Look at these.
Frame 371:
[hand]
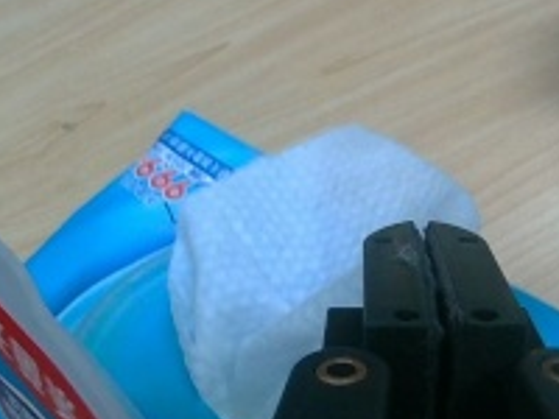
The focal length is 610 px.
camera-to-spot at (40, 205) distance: 31.0 centimeters.
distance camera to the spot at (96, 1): 40.1 centimeters.
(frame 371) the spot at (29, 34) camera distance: 40.1 centimeters.
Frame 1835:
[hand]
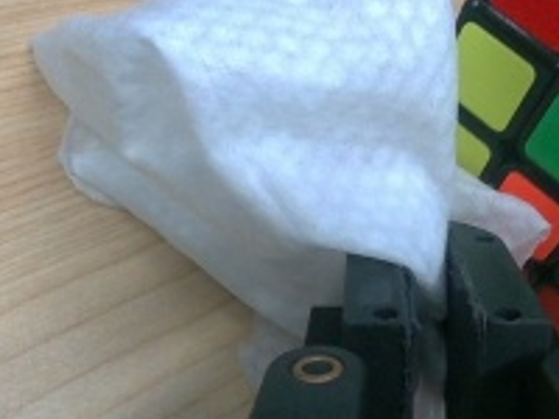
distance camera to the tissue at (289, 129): 7.7 centimeters.
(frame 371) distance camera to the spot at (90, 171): 31.3 centimeters.
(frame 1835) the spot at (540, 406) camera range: 6.4 centimeters.
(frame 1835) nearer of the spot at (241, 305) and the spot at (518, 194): The spot at (518, 194).
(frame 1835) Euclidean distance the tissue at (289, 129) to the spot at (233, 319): 5.4 centimeters.
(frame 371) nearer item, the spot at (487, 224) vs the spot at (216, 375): The spot at (216, 375).
